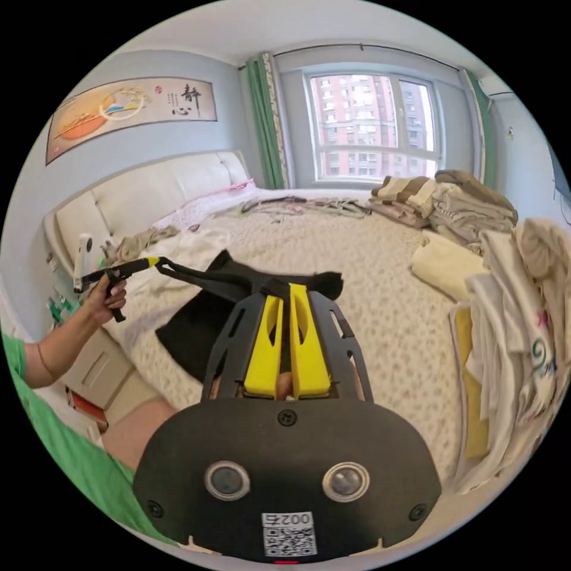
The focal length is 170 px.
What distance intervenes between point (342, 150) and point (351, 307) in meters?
3.227

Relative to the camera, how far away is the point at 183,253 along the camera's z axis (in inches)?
27.57

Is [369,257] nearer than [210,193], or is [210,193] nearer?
[369,257]

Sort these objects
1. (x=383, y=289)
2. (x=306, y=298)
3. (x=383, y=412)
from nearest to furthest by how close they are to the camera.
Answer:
(x=383, y=412), (x=306, y=298), (x=383, y=289)

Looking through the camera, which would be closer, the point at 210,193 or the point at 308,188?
the point at 210,193

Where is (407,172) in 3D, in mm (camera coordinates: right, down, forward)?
(2111, -2070, 2049)

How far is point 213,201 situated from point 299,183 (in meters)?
1.852

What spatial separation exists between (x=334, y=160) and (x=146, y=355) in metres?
3.522

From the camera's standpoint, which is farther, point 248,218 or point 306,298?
point 248,218

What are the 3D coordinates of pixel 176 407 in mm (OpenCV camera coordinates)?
(-265, 279, 287)

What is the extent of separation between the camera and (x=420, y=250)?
18.62 inches

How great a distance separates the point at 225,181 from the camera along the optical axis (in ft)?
6.021

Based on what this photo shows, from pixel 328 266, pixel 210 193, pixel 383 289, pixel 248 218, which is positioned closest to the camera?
pixel 383 289

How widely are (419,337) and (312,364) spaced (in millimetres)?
370

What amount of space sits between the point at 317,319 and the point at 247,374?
47 mm

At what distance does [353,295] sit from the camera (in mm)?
444

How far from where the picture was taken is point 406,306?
0.373 m

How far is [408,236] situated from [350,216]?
41.1 centimetres

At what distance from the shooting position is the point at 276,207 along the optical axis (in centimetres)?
135.2

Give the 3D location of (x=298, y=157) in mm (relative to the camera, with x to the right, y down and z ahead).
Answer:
(185, -2377, 2454)

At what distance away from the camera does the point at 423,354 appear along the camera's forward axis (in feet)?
0.869

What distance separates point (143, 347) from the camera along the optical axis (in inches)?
15.43

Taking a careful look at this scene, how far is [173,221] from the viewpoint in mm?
1250
